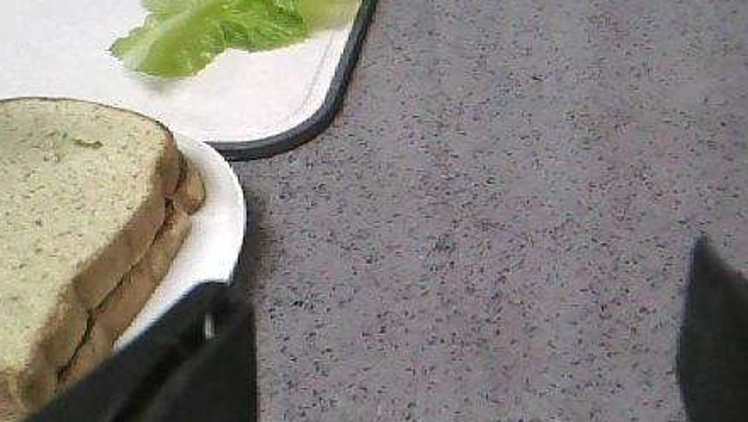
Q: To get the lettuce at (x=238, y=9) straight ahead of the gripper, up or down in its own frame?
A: Down
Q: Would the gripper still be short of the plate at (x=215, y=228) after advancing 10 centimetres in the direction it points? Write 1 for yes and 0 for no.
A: 1
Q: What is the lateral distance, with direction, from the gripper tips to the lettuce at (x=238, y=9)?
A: Left 12.6 centimetres
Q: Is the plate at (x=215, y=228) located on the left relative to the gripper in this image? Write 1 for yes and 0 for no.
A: 1
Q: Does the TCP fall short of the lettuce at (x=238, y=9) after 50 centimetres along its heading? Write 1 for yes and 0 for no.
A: 0
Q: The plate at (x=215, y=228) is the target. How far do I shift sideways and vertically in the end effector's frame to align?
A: Left 10.4 centimetres and down 10.5 centimetres
